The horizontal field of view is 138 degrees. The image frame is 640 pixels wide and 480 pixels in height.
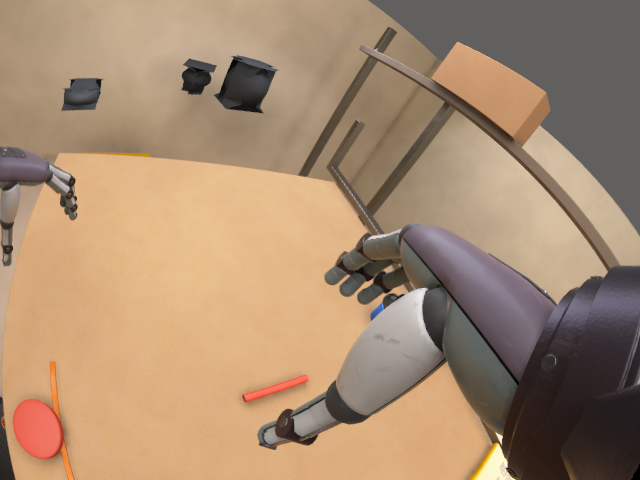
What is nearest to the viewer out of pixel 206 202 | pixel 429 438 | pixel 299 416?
pixel 299 416

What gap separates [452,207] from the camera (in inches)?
76.43

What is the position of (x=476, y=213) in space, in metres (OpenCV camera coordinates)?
(1.186, -0.201, 1.777)

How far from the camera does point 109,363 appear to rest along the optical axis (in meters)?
0.323

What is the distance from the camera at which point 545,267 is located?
52.81 inches

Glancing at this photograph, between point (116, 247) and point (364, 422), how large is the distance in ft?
2.186

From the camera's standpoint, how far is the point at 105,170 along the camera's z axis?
0.576m

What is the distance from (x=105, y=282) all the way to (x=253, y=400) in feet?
1.224

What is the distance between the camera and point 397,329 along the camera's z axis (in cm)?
7.8

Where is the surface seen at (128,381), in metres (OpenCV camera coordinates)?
(-0.324, 0.239, 0.324)

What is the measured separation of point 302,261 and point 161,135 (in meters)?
1.592

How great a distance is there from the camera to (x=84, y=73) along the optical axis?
0.942 m

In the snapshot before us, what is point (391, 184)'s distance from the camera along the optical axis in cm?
133.7

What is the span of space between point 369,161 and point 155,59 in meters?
2.156

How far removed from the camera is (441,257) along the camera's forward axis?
0.286ft

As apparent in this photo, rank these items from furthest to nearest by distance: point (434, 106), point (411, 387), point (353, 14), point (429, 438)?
point (434, 106), point (353, 14), point (429, 438), point (411, 387)

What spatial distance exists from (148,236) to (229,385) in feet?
1.247

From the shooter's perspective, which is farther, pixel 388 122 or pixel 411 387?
pixel 388 122

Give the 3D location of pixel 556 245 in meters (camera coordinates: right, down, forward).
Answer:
(1.570, 0.037, 1.280)

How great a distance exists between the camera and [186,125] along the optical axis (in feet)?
5.305

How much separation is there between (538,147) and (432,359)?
207.5cm

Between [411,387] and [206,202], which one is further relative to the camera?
[206,202]

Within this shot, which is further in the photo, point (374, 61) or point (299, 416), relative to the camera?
point (374, 61)
